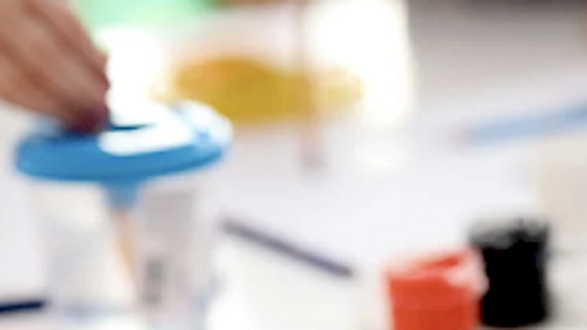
please estimate depth for the yellow plastic tray near (262, 89)
Measure in metres.
1.22

